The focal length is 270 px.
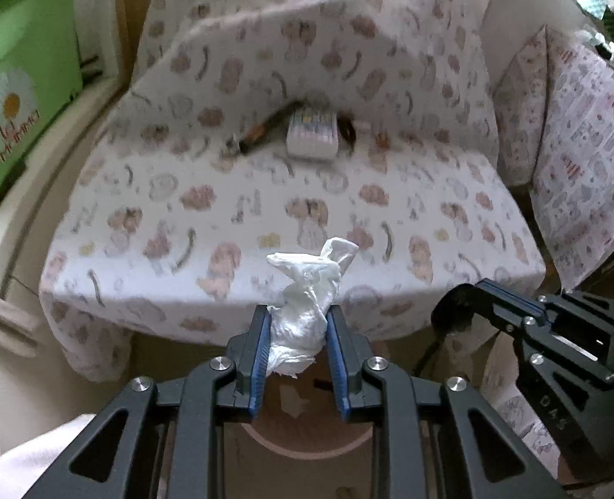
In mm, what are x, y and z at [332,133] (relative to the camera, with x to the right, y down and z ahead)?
(27, -120, 257)

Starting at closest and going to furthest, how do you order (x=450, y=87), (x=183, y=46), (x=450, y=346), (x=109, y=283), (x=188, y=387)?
(x=188, y=387), (x=109, y=283), (x=183, y=46), (x=450, y=87), (x=450, y=346)

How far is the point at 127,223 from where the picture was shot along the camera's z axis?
199 millimetres

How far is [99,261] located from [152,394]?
0.175 m

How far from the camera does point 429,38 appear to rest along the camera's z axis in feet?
0.795

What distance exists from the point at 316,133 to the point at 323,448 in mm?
400

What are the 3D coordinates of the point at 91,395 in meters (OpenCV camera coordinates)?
(-0.351, 0.246, 0.282)

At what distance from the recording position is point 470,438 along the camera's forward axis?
0.147ft

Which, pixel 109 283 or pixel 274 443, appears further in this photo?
pixel 274 443

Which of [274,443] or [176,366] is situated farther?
[176,366]

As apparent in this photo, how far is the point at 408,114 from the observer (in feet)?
1.027

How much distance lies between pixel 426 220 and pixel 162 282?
0.246 meters

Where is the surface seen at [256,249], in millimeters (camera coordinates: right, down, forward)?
(-39, 0, 205)

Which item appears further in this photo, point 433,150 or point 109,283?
point 433,150

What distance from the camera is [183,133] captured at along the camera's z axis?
10.71 inches

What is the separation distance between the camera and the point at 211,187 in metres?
0.233

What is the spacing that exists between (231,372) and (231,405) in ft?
0.039

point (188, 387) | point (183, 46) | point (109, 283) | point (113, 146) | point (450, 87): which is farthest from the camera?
point (450, 87)

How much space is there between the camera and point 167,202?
0.713 ft

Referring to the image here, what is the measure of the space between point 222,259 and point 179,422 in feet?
0.503

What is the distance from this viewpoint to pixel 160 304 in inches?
6.76

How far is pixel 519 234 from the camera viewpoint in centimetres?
27.1

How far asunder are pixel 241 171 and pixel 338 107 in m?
0.155
